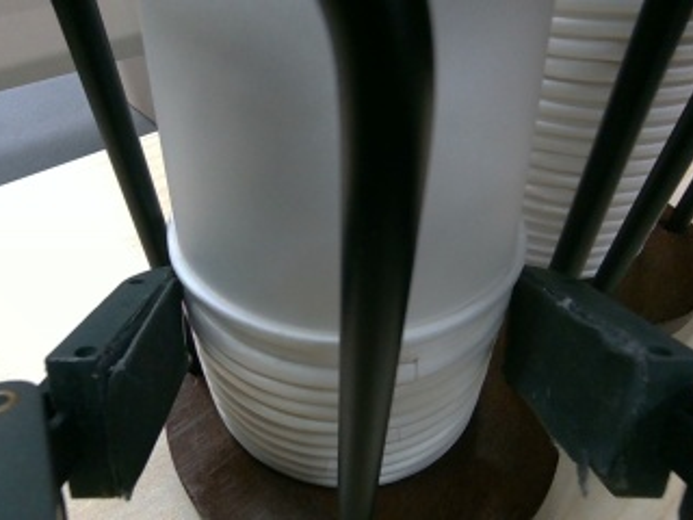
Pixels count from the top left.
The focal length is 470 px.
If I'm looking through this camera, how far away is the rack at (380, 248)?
36 mm
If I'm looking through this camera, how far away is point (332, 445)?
82 mm
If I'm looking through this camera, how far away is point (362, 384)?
46 mm
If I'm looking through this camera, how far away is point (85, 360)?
59 mm
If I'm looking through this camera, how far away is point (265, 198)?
56 mm
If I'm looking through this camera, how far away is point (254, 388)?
77 mm
